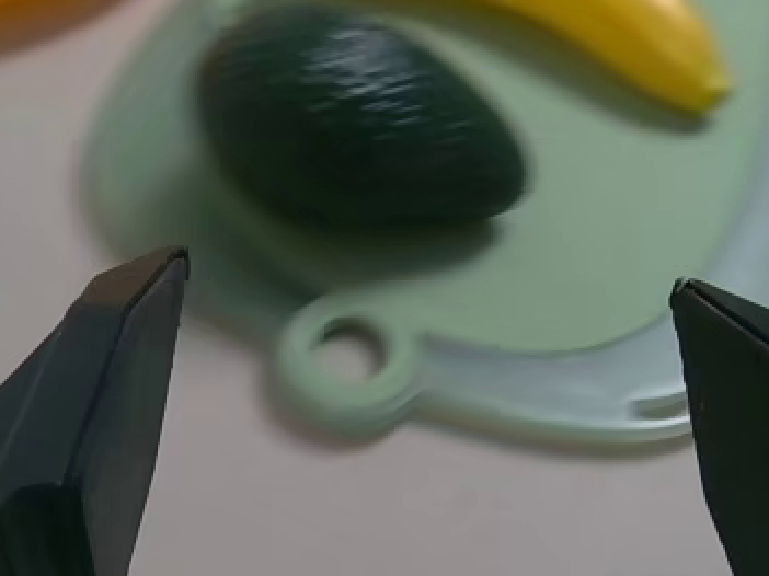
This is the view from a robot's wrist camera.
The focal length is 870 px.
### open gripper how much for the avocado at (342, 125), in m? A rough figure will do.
About 0.05 m

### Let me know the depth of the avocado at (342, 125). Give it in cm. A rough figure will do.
About 20 cm

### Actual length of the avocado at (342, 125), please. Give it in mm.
About 82 mm

